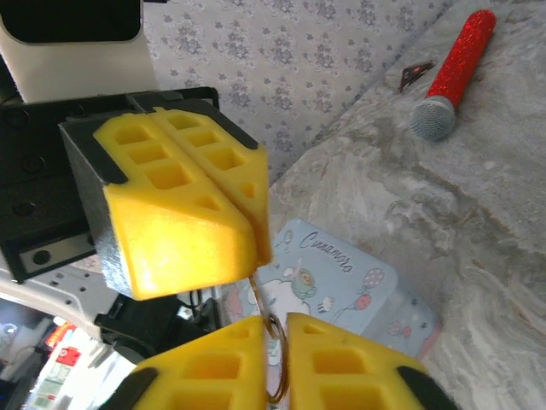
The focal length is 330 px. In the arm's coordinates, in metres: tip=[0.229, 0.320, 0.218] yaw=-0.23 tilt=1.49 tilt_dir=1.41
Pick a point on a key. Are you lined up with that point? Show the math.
Key: at (271, 326)
Spot straight below the gripper: (277, 331)
Gap right in the picture ≈ 0.003 m
Gap up in the picture ≈ -0.003 m
Picture right, in the arm's axes = (cos(yaw), sin(yaw)) = (cos(-0.23), sin(-0.23)) = (0.974, -0.228)
Picture up, in the arm's axes = (-sin(yaw), cos(yaw)) = (0.228, 0.974)
Move = gap right × picture right + gap up × picture up = 0.003 × (0.974, -0.228) + (-0.003) × (0.228, 0.974) = (0.002, -0.004) m
Target = tip + move = (0.229, 0.320) + (0.002, -0.004) = (0.231, 0.316) m
Distance to move = √(0.002² + (-0.004)²) = 0.004 m
Lined up (within 0.02 m)? 0.004 < 0.02, so yes
